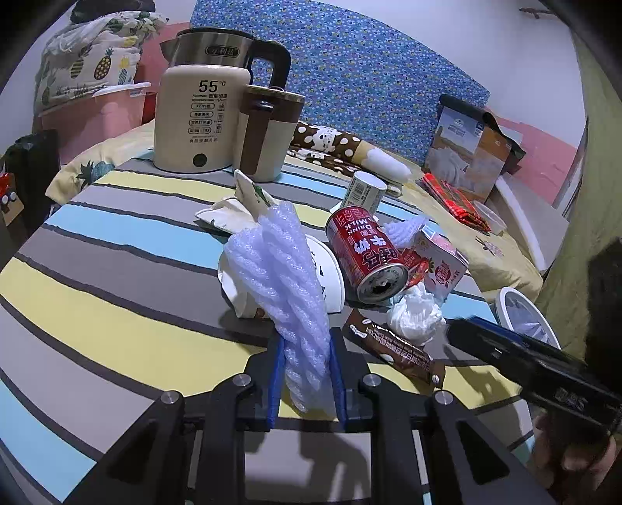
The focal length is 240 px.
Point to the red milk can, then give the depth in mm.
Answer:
[366,256], 186 mm

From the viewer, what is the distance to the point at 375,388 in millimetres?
72

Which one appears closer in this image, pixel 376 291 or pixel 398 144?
pixel 376 291

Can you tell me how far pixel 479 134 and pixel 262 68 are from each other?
1215 millimetres

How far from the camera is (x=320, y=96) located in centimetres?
109.5

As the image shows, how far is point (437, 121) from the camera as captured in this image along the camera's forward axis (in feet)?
3.79

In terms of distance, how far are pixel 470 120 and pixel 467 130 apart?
67 millimetres

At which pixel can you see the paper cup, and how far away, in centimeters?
(331, 272), 18.0 centimeters

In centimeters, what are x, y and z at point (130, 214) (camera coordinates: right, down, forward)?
(-18.7, -6.0, 19.4)

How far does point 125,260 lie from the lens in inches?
6.11

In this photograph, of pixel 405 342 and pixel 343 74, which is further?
pixel 343 74

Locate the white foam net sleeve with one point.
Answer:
(288, 288)

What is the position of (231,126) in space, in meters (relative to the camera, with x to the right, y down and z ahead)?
(-0.109, -0.204, 0.278)

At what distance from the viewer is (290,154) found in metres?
0.69

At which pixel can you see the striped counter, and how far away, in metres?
[117, 280], 0.140 metres

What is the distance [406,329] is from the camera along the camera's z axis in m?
0.16

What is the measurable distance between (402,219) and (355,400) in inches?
14.34

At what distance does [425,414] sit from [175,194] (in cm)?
30.1

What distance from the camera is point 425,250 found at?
235 millimetres

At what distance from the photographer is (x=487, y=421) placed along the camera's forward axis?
0.449 feet

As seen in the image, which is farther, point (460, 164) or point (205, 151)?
point (460, 164)
